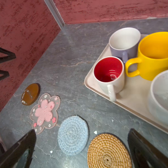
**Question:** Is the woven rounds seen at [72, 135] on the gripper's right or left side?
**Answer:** Left.

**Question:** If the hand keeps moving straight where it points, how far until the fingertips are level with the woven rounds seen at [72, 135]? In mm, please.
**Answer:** Approx. 132 millimetres.

